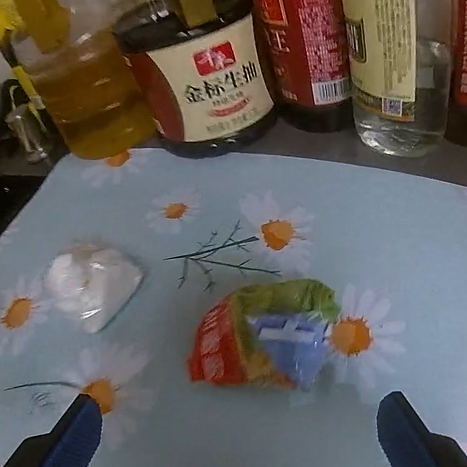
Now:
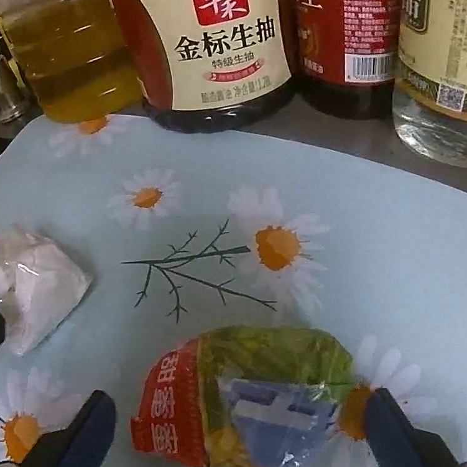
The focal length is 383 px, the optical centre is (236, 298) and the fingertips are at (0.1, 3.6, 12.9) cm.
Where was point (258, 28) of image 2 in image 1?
[244, 72]
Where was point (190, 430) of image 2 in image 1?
[231, 356]
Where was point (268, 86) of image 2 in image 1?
[257, 115]
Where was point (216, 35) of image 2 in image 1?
[213, 81]
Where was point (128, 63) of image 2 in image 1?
[141, 107]
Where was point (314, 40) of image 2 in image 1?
[287, 76]
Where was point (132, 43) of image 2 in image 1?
[146, 92]
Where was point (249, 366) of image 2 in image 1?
[266, 307]
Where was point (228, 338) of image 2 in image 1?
[250, 291]
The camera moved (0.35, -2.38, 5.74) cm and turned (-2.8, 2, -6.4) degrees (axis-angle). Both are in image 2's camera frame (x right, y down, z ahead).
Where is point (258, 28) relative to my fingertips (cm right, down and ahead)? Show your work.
Same point in image 1: (244, 72)
Lens distortion: too large to triangulate
Depth ≈ 15.5 cm
Right of the camera ≈ 1.1 cm
Down from the camera ≈ -13.3 cm
Offset = (right, down, depth) − fingertips = (1.1, -13.3, 15.5) − (0.1, 3.6, 12.9) = (1.0, -16.9, 2.6) cm
Between the fingers? no
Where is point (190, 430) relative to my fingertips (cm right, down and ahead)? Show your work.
Same point in image 1: (231, 356)
Lens distortion: small
With the camera's turn undone = (231, 356) rotated by (2.8, -2, 6.4) degrees = (212, 335)
Disparity in y = 335 − 430 = -95 px
Pixels from centre = 335 − 298 = 37 px
Depth = (focal length × move down − pixels from centre × move ahead) ÷ disparity = (383 × (-2.38) − 37 × 5.74) ÷ (-95) = (-911.54 − 212.38) ÷ (-95) = -1123.92 ÷ (-95) = 11.8 cm
Right of the camera ≈ -1.5 cm
Down from the camera ≈ 4.3 cm
Offset = (right, down, depth) − fingertips = (-1.5, 4.3, 11.8) − (0.1, 3.6, 12.9) = (-1.6, 0.7, -1.1) cm
Between the fingers? yes
